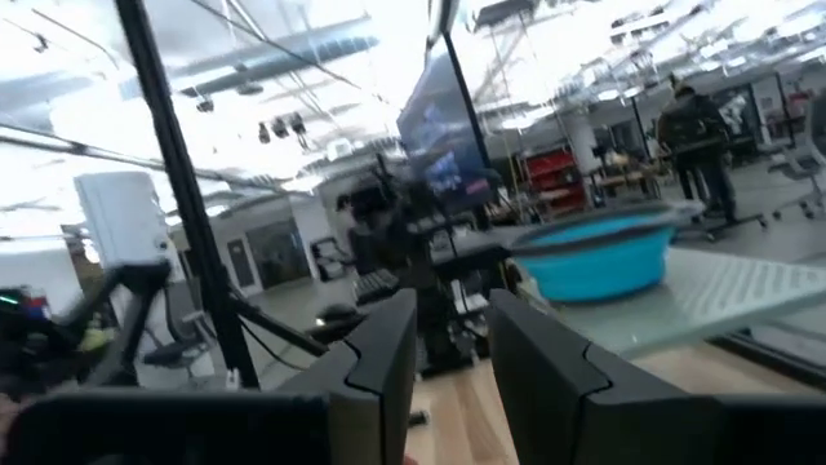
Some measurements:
Looking down the gripper's axis, the fingertips are behind the blue bowl @ (x=591, y=257) by 295 millimetres.
In the photo, the blue bowl @ (x=591, y=257) is found to the right of the gripper.
